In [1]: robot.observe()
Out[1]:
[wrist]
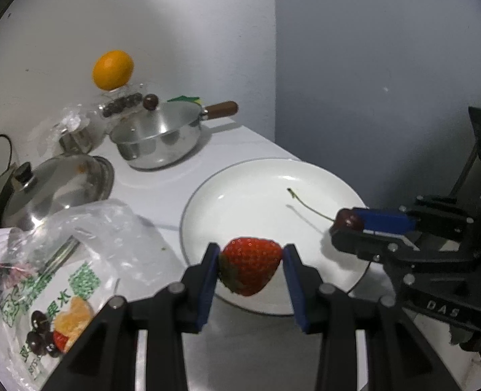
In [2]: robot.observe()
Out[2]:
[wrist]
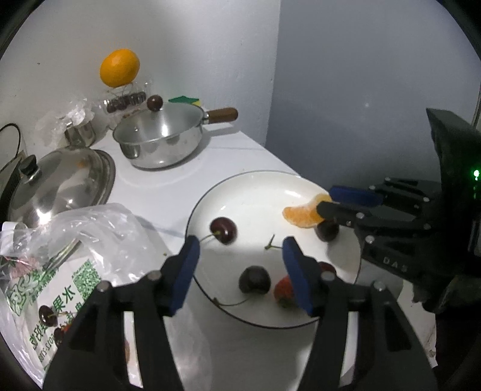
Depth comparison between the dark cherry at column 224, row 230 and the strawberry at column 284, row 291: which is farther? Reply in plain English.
The dark cherry is farther.
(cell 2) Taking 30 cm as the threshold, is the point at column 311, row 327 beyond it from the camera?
no
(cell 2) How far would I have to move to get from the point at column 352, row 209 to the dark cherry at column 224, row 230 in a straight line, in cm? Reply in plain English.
I'd say 12.2 cm.
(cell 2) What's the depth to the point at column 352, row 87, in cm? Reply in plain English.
Somewhere near 27.0 cm.
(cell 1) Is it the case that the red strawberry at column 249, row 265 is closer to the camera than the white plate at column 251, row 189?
yes
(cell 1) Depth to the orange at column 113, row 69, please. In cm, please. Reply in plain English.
Around 29.5 cm.
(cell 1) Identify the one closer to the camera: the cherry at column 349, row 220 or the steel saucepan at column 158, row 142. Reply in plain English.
The cherry.
